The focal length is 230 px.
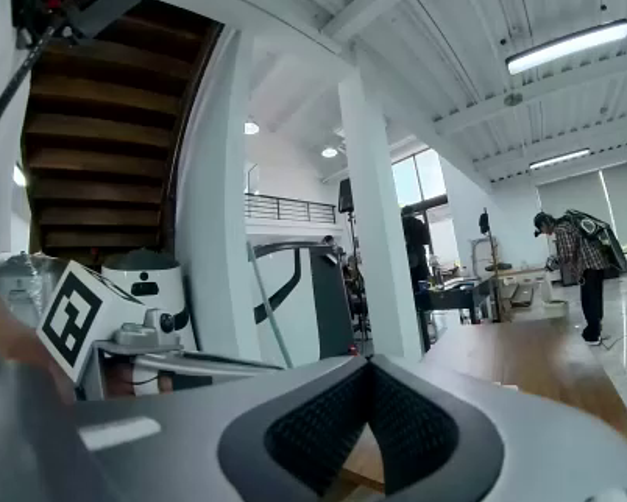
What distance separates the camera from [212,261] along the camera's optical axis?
1232 millimetres

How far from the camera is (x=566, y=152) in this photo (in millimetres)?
2380

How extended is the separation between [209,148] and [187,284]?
1.114 m

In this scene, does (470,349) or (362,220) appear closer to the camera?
(470,349)

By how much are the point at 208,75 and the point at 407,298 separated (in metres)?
2.463

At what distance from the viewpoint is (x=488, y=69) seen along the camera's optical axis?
1.577 metres

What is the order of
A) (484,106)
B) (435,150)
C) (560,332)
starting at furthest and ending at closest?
1. (435,150)
2. (484,106)
3. (560,332)

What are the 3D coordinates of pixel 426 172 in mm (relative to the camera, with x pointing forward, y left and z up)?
(6699, -3556, 2562)

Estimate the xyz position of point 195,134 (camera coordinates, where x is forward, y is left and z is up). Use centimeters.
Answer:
(182.6, 102.0, 94.6)

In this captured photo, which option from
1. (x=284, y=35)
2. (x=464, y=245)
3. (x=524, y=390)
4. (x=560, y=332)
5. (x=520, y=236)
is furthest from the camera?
(x=464, y=245)

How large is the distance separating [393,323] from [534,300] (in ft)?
13.265

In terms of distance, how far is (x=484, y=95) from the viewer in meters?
1.967

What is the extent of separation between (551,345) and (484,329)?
1.284 feet

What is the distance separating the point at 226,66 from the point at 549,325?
2308 millimetres

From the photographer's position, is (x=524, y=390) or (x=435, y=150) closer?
(x=524, y=390)

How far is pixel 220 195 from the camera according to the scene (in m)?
1.125

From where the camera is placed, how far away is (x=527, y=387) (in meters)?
0.397

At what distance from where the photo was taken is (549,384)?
1.190 ft

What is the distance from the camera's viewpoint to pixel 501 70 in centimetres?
144.8

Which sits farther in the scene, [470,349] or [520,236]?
[520,236]

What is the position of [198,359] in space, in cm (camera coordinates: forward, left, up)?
(18.7, 9.8, -8.9)

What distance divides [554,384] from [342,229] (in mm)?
7287

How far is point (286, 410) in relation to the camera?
7.4cm
